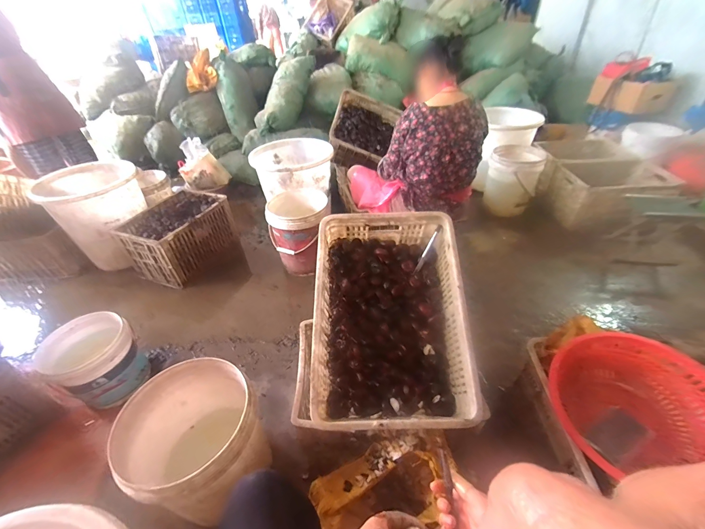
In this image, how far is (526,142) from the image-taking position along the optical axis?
2111 millimetres

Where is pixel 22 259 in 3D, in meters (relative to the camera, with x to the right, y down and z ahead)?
(-1.880, -0.031, 1.752)

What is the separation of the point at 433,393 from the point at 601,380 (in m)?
0.465

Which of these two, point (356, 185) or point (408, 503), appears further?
point (356, 185)

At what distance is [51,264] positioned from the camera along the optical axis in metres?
1.782

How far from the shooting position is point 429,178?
4.210ft

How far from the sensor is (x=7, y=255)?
1730 millimetres

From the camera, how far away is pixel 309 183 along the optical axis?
169.9cm

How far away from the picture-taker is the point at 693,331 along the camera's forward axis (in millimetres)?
1090

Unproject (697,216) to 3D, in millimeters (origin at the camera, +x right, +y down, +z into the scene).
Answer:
(1401, -193, 1252)

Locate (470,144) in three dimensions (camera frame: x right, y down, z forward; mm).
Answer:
(477, -482, 1242)

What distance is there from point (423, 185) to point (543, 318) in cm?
74.1

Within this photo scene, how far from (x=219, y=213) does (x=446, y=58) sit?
138.4cm

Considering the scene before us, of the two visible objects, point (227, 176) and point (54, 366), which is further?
point (227, 176)

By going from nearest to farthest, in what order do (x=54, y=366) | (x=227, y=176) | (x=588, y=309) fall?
1. (x=54, y=366)
2. (x=588, y=309)
3. (x=227, y=176)

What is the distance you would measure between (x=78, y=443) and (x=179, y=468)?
50.1 centimetres

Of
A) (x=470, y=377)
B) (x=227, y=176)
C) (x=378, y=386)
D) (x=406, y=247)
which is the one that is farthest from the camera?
(x=227, y=176)

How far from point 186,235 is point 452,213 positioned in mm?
1340

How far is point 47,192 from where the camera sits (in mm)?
1603

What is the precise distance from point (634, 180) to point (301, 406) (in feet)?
7.320

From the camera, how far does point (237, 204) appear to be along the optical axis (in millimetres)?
2450

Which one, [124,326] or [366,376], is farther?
[124,326]

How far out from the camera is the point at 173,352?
1303mm
